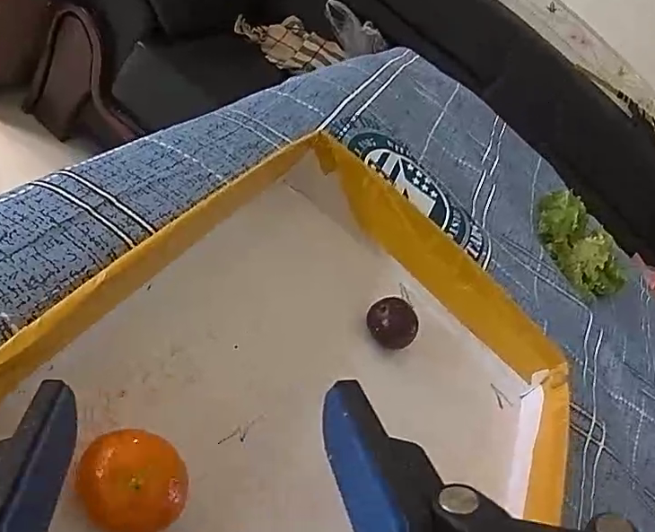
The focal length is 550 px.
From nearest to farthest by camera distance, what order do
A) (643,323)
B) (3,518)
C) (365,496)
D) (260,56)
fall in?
1. (3,518)
2. (365,496)
3. (643,323)
4. (260,56)

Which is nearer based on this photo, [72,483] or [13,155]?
[72,483]

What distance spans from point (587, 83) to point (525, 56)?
0.22 m

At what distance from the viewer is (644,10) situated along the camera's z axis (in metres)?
1.42

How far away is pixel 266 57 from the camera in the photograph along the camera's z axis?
52.82 inches

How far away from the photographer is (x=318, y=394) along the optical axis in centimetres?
25.4

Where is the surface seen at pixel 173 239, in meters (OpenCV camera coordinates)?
(-0.062, -0.010, 0.217)

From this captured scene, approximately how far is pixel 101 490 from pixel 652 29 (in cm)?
190.2

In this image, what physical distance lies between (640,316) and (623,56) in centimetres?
126.1

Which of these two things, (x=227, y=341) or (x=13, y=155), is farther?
(x=13, y=155)

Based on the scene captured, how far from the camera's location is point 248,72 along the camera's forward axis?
1247 mm

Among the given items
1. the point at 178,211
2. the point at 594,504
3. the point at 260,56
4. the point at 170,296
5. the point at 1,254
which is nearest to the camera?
the point at 1,254

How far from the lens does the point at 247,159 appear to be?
33.3cm

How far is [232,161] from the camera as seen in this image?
32.4cm

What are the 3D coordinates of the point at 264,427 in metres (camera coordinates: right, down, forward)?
(-0.025, 0.068, 0.224)

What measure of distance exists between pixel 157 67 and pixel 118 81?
12.4 cm

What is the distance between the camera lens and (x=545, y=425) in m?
0.32

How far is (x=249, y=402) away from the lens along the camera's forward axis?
0.23 metres

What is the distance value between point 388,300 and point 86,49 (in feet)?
3.91

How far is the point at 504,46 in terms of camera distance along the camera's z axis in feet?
4.77

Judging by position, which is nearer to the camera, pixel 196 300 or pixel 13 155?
pixel 196 300

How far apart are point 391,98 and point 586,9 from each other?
1384mm

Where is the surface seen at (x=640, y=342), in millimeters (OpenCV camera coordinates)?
(395, 94, 603)
